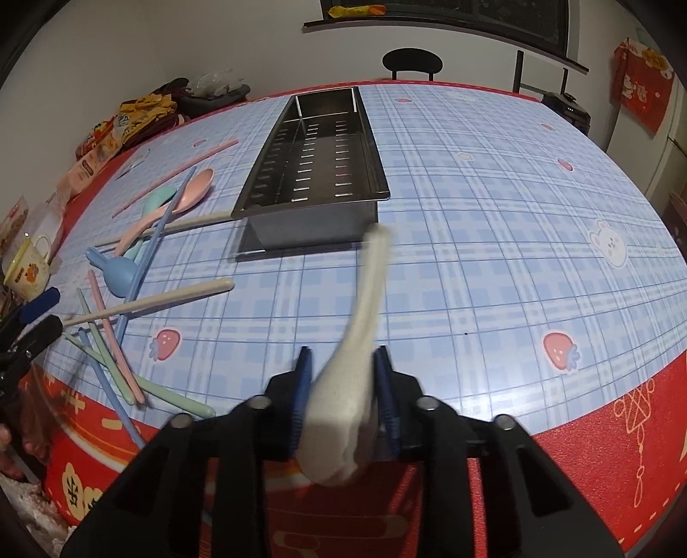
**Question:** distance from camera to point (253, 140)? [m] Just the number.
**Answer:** 0.313

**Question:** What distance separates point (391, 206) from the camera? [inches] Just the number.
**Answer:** 7.7

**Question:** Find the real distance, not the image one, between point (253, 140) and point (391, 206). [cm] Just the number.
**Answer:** 24.4

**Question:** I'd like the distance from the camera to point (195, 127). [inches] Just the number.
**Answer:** 17.2

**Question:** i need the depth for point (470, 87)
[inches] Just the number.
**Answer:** 16.4

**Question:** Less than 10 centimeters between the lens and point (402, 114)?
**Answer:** no

